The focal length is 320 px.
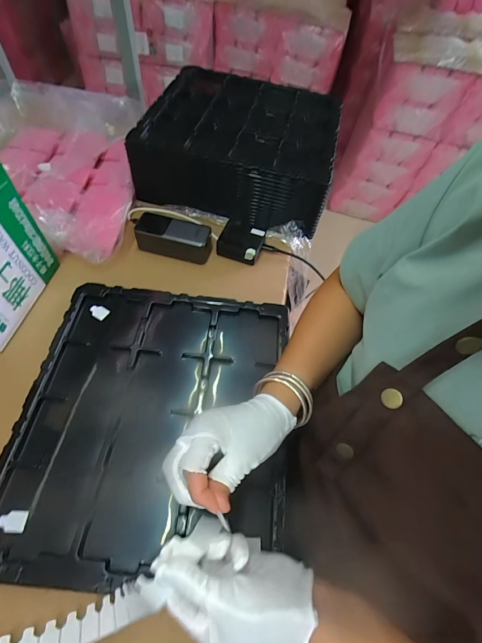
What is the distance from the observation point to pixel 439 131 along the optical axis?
1433mm

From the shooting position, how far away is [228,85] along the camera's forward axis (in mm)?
718

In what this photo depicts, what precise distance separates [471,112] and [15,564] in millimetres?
1926

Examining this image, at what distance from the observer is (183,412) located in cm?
42.5

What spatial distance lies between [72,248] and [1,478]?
36.8 cm

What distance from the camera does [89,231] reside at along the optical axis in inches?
20.61

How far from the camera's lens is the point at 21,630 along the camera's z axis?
12.51 inches

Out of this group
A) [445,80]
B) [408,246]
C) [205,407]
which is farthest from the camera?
[445,80]

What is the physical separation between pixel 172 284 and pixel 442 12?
2.031m

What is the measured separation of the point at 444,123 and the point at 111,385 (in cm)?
172.3

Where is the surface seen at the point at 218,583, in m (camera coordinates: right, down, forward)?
(-0.018, 0.207, 0.255)

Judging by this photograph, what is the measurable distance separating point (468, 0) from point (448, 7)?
10.2cm

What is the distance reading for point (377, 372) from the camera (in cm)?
28.2

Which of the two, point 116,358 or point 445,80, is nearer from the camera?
point 116,358

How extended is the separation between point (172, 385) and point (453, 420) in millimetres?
324

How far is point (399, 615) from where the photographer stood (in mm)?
228

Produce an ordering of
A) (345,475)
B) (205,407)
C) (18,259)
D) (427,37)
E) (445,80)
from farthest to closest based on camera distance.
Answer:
(427,37), (445,80), (18,259), (205,407), (345,475)

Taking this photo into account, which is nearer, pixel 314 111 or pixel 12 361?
pixel 12 361

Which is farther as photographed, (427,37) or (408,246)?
(427,37)

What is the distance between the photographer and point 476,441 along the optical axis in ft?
0.742

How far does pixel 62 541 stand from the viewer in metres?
0.345

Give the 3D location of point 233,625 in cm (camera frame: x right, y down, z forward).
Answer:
(-0.6, 22.8, 24.2)

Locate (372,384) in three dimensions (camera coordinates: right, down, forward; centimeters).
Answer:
(11.4, 5.5, 28.0)
